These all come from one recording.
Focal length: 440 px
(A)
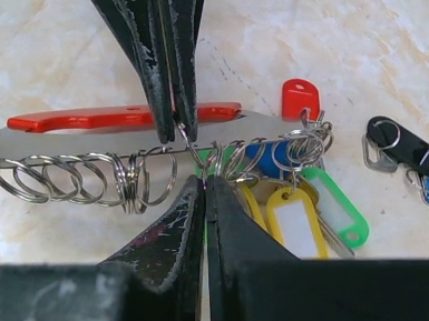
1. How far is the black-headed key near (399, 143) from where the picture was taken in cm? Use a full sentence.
In camera coordinates, the black-headed key near (399, 143) has a depth of 24.7 cm.
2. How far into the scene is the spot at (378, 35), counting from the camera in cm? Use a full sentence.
The spot at (378, 35) appears at a camera distance of 29.1 cm.
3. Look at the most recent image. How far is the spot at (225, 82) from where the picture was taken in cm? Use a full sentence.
The distance from the camera to the spot at (225, 82) comes out to 25.8 cm.
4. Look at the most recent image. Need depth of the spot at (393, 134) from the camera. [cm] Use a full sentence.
The image puts the spot at (393, 134) at a depth of 24.8 cm.
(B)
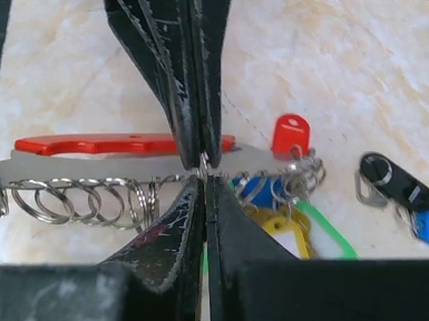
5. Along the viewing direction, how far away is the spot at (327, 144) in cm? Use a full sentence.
Looking through the camera, the spot at (327, 144) is about 27.2 cm away.
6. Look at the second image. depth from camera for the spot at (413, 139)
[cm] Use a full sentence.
From the look of it, the spot at (413, 139) is 28.5 cm from the camera.
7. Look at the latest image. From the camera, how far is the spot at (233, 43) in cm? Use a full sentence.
Looking through the camera, the spot at (233, 43) is about 30.0 cm away.
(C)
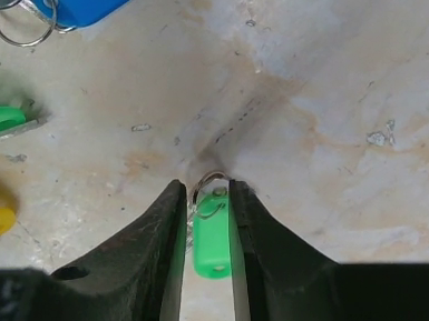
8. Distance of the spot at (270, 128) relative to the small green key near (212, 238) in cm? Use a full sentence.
A string stretched from the small green key near (212, 238) to the spot at (270, 128) would measure 5.2 cm.
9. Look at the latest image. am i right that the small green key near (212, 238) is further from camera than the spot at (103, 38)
yes
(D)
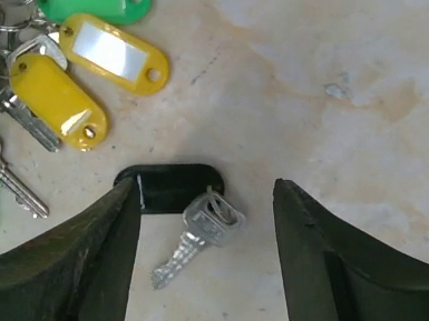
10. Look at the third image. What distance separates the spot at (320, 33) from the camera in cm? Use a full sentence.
The z-distance from the camera to the spot at (320, 33) is 13.3 cm.
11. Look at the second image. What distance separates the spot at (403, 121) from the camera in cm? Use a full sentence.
From the look of it, the spot at (403, 121) is 29.1 cm from the camera.
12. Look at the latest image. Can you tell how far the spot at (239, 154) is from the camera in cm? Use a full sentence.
Looking through the camera, the spot at (239, 154) is about 18.9 cm away.
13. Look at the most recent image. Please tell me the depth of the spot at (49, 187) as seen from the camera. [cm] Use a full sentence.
The camera depth at the spot at (49, 187) is 19.7 cm.
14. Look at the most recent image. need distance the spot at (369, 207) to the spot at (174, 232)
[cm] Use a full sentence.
The distance separating the spot at (369, 207) and the spot at (174, 232) is roughly 8.6 cm.
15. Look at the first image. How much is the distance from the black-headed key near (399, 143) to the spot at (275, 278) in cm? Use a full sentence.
The real-world distance between the black-headed key near (399, 143) and the spot at (275, 278) is approximately 23.3 cm.
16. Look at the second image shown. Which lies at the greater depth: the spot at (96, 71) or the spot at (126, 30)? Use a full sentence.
Of the spot at (96, 71) and the spot at (126, 30), the one sitting further away is the spot at (96, 71).
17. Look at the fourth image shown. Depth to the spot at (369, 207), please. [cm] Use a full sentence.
The spot at (369, 207) lies at roughly 19.0 cm from the camera.
